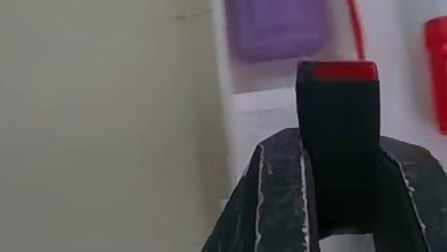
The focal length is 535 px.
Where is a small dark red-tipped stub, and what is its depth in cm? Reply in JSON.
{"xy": [338, 120], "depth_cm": 8.7}
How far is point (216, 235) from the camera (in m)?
0.069
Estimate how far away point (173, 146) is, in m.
0.145
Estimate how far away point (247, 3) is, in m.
0.146
